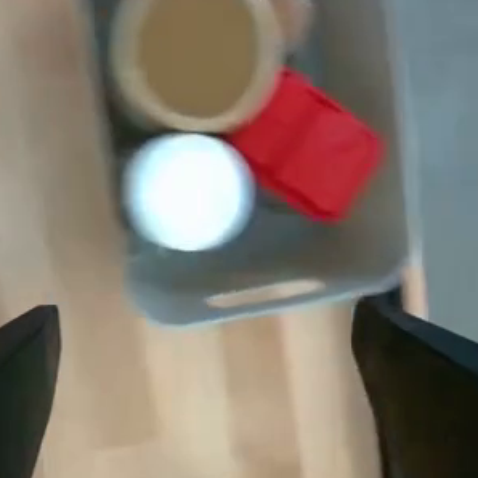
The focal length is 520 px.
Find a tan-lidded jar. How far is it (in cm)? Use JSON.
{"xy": [198, 53], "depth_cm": 19.3}
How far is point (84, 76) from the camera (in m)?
0.297
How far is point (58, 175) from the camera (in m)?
0.302
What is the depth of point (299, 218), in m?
0.310
